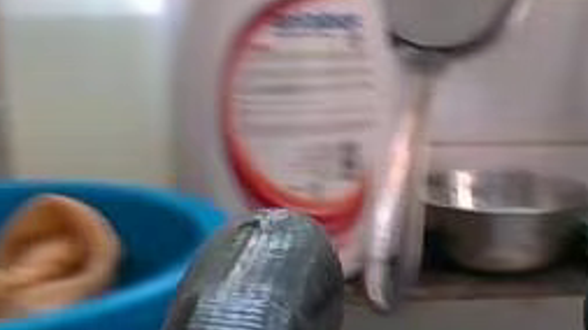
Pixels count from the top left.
Query: Any idea how wide the steel bowl at 505,219 is?
Result: 6.7 cm
Query: Can you estimate how far the bottle at 284,45 is from the thin metal utensil at 449,3?
Result: 8.6 cm
